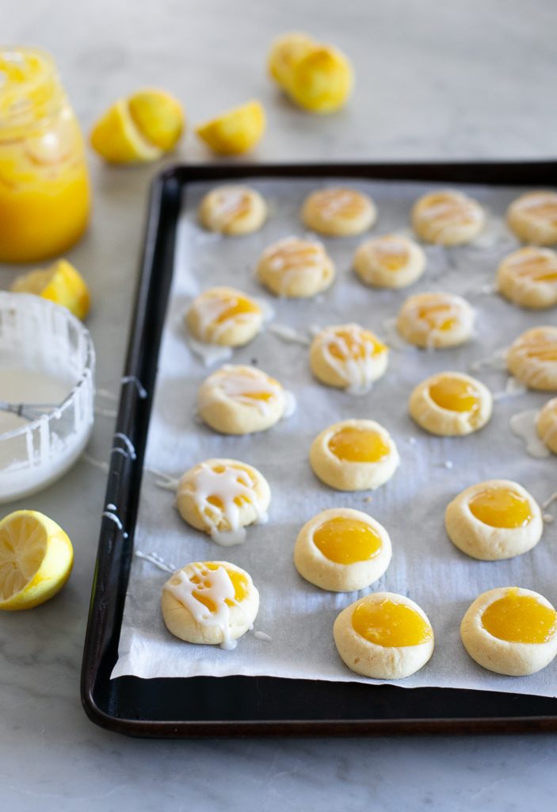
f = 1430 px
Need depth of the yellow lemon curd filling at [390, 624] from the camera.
26.2 in
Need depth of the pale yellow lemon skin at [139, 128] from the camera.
38.7 in
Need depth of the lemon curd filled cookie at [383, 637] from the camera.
26.0 in
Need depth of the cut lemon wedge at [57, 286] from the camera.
32.7 in
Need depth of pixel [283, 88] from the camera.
42.3 in
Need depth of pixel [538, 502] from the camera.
29.2 in
